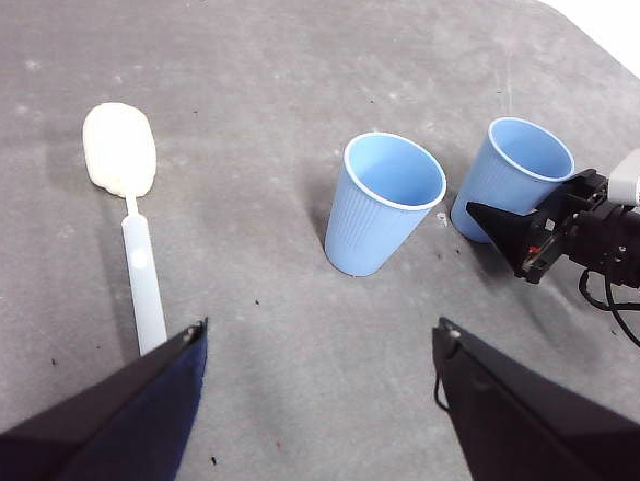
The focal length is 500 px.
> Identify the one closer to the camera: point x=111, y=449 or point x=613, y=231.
point x=111, y=449
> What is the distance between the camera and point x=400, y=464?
34.7 centimeters
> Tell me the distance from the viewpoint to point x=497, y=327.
44.7 centimeters
